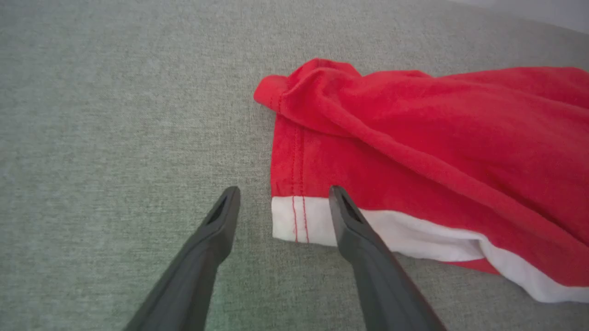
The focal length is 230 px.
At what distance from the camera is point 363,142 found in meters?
0.138

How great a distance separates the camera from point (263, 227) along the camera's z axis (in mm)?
117

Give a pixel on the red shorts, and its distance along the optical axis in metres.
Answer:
(436,138), 0.133 metres

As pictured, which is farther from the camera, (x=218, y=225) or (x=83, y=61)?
(x=83, y=61)

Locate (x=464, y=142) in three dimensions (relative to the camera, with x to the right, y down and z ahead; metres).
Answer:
(0.097, -0.010, 0.128)

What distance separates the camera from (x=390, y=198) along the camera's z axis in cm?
12.9

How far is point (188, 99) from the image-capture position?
142mm

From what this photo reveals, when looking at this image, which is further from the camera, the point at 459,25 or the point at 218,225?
the point at 459,25

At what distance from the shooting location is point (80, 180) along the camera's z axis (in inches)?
4.46

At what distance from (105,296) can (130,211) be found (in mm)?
38

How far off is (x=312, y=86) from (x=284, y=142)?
3.6 centimetres

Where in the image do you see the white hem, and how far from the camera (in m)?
(414,241), 0.124 m

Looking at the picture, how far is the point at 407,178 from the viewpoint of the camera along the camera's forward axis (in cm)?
13.4

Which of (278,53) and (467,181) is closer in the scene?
(467,181)

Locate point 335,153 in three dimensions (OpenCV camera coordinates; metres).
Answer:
(0.025, -0.004, 0.134)

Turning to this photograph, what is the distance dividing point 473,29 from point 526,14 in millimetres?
168

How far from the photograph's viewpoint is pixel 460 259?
12.5 centimetres

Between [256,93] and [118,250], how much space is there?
10.9 centimetres

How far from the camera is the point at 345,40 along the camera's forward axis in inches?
7.64
